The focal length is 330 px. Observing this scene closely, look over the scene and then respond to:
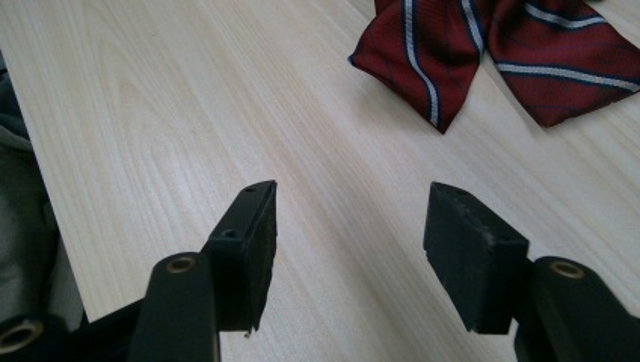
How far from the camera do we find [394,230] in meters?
0.159

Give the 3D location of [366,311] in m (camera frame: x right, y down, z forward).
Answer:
(0.021, 0.060, 0.151)

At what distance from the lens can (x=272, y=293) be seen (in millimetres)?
159

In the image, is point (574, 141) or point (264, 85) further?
point (264, 85)

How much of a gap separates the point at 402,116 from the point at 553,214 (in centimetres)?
8.4

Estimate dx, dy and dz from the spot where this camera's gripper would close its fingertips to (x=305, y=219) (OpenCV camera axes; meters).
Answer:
(-0.016, 0.013, 0.055)

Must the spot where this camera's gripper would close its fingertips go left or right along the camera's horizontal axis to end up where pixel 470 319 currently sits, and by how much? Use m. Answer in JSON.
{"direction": "right", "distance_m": 0.026}

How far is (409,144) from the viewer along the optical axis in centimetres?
16.9

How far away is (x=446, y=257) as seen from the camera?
0.088m

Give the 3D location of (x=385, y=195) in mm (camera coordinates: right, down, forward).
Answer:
(33, 7, 164)

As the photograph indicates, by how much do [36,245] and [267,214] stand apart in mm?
261

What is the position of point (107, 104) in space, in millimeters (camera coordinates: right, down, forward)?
(-134, -48, 207)

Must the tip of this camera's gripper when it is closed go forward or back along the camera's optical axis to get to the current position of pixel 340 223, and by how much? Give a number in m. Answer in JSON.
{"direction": "forward", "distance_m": 0.051}

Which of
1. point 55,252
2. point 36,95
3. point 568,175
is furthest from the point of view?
point 55,252

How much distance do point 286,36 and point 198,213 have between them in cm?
11.7

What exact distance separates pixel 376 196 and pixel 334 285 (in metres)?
0.048

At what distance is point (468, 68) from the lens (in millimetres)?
171

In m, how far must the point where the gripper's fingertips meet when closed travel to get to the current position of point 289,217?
0.062

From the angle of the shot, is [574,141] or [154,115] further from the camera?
[154,115]

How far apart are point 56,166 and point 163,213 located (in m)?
0.083

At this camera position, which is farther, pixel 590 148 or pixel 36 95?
pixel 36 95

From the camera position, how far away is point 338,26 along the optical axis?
0.195 metres

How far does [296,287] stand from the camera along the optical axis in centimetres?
15.9

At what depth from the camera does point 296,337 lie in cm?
15.2

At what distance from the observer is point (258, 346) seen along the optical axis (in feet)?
0.504

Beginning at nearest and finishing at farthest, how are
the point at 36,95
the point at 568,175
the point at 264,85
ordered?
the point at 568,175, the point at 264,85, the point at 36,95

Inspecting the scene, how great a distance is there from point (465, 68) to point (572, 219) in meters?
0.088
